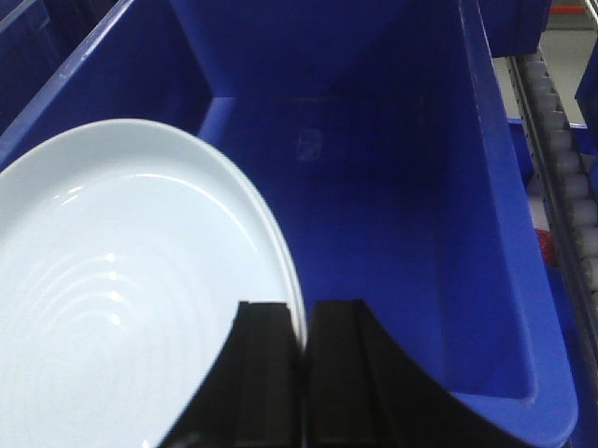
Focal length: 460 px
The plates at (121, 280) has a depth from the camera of 6 inches.
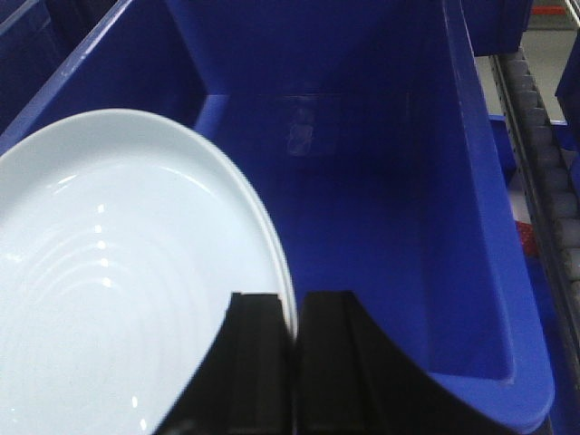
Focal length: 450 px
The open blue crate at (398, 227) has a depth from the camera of 18 inches.
